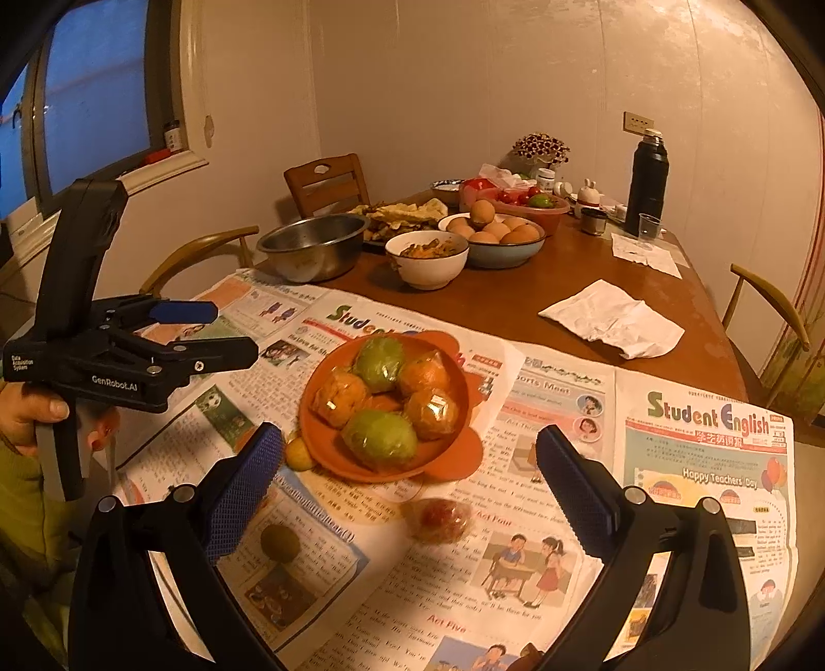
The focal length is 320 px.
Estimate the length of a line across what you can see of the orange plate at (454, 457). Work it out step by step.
Physical span ≈ 13.8 cm
Edges: (298, 409), (476, 405)
Span in pixels = sqrt((476 - 298)^2 + (409 - 405)^2) = 178 px
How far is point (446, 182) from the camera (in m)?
0.845
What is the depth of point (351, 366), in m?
0.294
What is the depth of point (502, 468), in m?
0.212
